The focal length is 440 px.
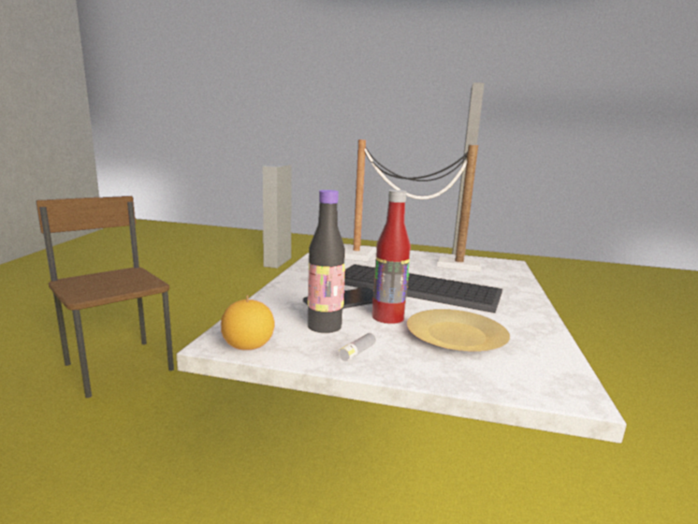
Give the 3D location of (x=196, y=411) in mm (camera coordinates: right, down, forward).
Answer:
(-674, 663, 1927)

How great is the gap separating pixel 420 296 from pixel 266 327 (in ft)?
1.228

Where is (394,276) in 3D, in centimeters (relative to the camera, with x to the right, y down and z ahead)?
(7.8, 2.5, 74.4)

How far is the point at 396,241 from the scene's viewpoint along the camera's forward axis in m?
0.732

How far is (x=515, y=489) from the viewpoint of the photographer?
155.5 cm

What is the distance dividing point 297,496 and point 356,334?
1048 mm

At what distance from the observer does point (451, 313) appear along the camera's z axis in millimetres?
796

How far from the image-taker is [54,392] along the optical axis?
2021mm

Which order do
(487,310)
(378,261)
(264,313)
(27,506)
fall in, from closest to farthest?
(264,313), (378,261), (487,310), (27,506)

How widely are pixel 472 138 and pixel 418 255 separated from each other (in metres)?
1.347

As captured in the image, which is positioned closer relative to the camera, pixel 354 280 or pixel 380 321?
pixel 380 321

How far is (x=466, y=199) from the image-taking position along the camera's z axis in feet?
3.573

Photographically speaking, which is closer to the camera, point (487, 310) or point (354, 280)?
point (487, 310)

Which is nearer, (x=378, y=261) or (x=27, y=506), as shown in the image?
(x=378, y=261)

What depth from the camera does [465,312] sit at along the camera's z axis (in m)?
0.798

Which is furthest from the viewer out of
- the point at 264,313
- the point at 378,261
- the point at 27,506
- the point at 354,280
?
the point at 27,506

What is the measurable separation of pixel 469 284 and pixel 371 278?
0.214 meters

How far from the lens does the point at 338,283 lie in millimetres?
705

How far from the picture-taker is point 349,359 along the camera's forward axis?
0.628 m

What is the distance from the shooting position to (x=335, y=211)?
686 millimetres

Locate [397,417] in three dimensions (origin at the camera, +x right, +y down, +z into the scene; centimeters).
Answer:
(21.7, 70.0, 193.9)

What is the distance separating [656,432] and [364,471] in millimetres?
1343

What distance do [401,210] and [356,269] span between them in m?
0.323
